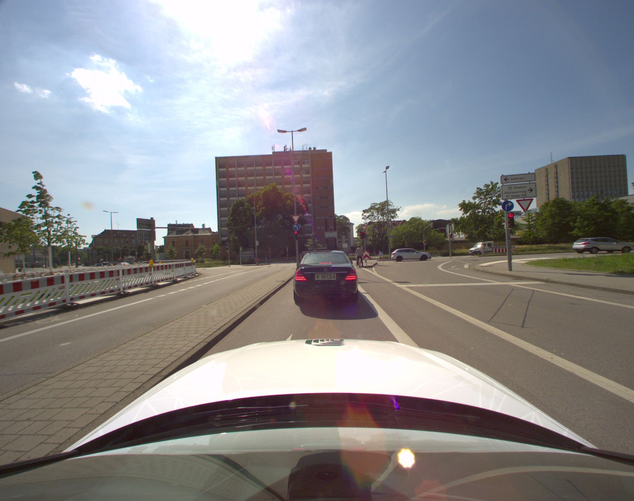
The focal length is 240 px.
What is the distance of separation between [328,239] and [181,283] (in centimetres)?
6148

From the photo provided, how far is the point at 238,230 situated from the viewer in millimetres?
57723

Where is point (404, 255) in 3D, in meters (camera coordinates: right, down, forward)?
(9.17, 0.73, 26.18)

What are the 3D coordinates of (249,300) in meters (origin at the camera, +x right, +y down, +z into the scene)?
(-2.07, 1.44, 6.80)

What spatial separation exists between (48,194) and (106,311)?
9.48 metres

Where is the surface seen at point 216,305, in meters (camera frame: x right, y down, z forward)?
(-2.77, 1.47, 6.26)

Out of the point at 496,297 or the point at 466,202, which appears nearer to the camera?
the point at 496,297

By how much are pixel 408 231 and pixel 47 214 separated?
160ft

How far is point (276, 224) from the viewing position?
57613 mm

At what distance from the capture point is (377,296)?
7.67 m

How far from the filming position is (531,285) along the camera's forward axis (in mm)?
9018

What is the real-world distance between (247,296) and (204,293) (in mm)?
2857

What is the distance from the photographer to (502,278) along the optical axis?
1106 centimetres

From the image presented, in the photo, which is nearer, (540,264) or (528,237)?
(540,264)

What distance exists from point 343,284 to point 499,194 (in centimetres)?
1206

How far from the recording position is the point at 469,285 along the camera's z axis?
9516 millimetres

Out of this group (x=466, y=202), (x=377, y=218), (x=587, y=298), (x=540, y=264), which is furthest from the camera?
(x=377, y=218)

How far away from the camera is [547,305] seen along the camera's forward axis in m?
5.95

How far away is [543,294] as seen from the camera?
24.0 feet

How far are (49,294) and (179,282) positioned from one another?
5345mm

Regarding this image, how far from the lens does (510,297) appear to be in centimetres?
706

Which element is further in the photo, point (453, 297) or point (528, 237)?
point (528, 237)

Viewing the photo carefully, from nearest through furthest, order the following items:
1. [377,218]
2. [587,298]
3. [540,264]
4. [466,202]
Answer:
1. [587,298]
2. [540,264]
3. [466,202]
4. [377,218]
